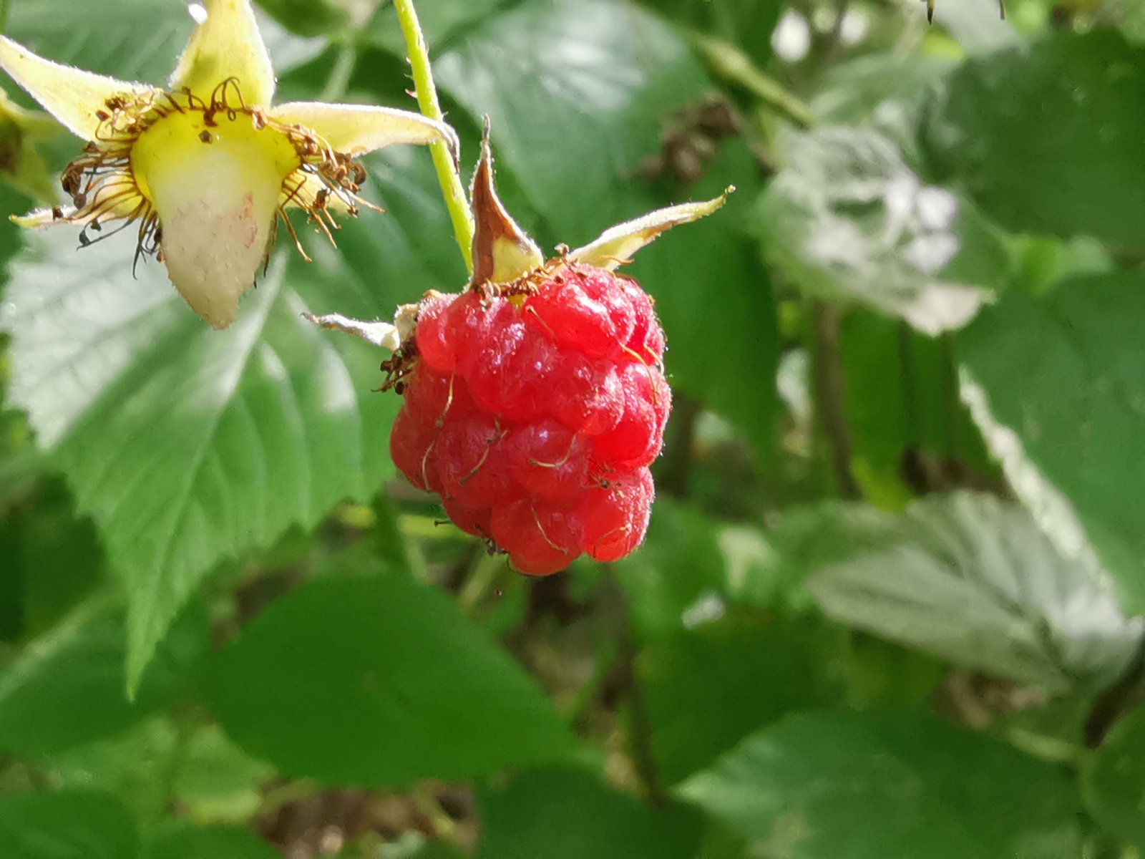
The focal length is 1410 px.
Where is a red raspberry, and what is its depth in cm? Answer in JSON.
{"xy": [538, 414], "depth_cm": 7.8}
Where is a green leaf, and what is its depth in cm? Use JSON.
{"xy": [377, 686], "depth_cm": 13.3}
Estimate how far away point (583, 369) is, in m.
0.078
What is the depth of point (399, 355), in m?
0.084
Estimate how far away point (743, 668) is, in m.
0.171
